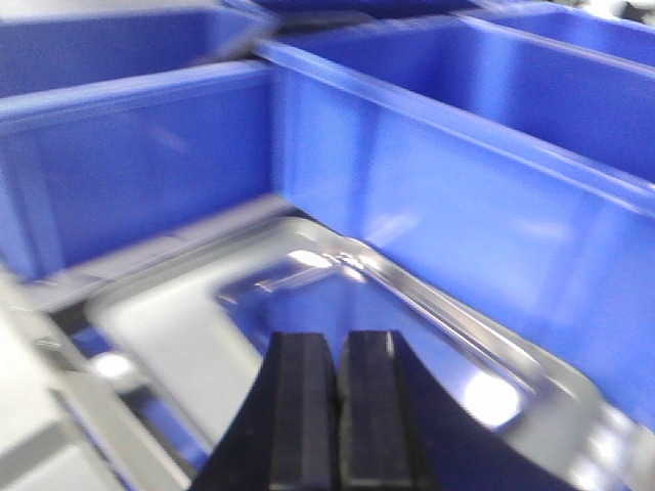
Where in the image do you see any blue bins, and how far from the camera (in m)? 491,153, 0.39 meters
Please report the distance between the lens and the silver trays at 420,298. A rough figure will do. ~0.48 meters
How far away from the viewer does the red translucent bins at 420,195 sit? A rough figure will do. Not found
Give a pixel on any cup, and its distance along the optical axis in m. Not in this picture
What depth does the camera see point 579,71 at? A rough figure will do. ~0.62 meters
